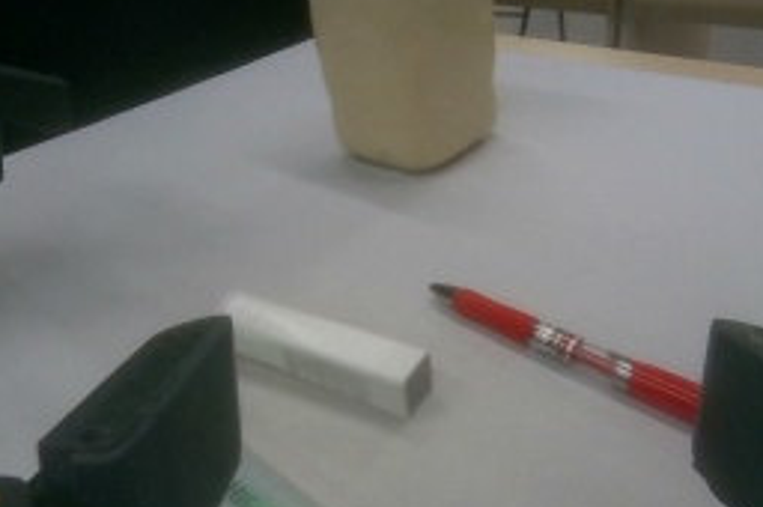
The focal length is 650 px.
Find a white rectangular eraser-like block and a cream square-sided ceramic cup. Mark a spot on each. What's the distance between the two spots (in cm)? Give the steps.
White rectangular eraser-like block: pixel (335, 356), depth: about 23.7 cm
Cream square-sided ceramic cup: pixel (400, 4), depth: about 32.3 cm
Difference across the image: about 17.1 cm
Depth difference = 32.3 - 23.7 = 8.6 cm
Distance = sqrt(difference across the image^2 + depth difference^2) = sqrt(17.1^2 + 8.6^2) = 19.1 cm
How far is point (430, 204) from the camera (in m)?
0.355
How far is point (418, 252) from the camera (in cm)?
31.8
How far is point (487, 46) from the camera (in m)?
0.368
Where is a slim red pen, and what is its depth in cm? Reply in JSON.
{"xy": [642, 380], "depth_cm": 22.1}
